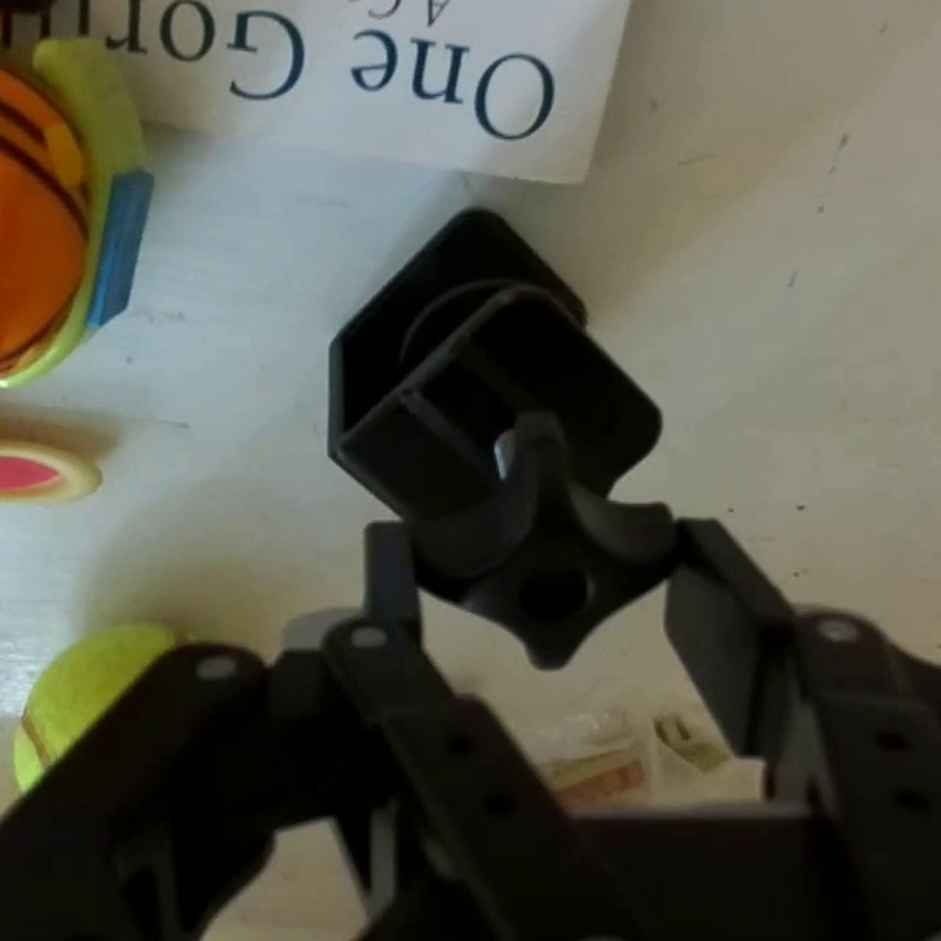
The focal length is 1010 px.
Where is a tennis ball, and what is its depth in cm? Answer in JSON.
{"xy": [88, 677], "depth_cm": 25.4}
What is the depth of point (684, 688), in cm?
31.3
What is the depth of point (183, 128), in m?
0.231
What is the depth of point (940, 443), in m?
0.278
